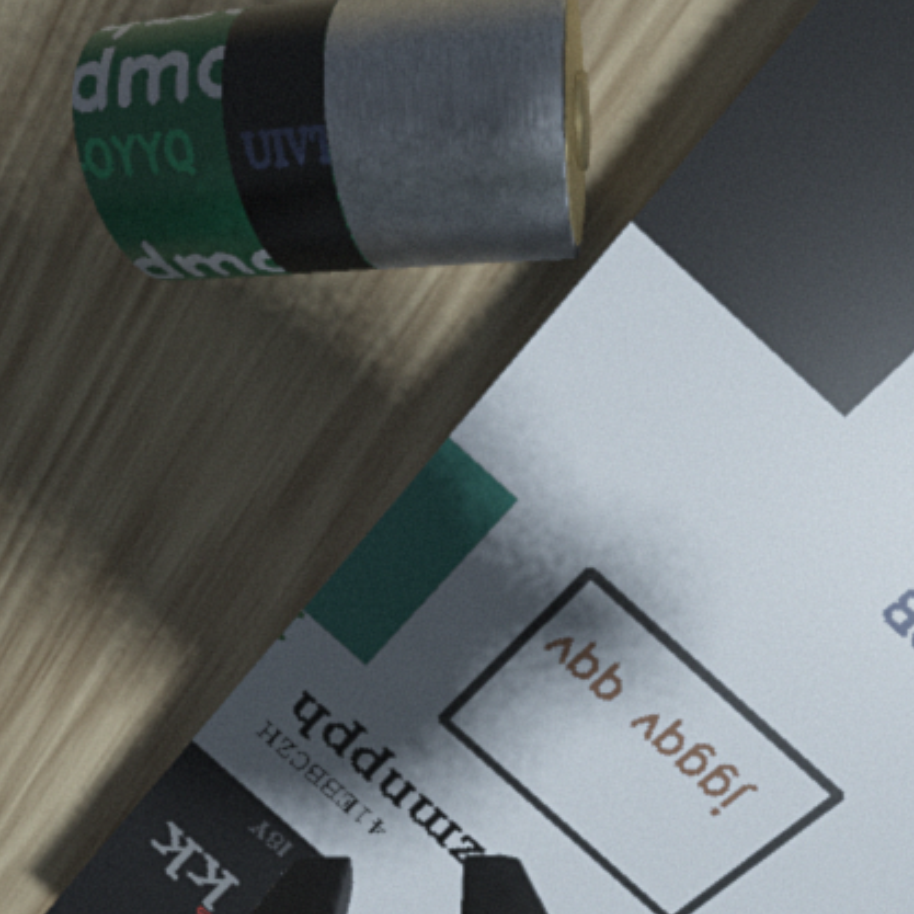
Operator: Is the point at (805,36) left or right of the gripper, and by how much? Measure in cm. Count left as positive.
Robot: -4.3
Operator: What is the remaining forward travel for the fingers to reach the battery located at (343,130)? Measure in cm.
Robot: 2.3
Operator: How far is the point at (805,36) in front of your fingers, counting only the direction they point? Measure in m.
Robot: 0.020
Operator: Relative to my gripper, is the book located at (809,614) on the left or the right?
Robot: right
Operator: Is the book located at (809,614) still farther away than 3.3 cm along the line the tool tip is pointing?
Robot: no
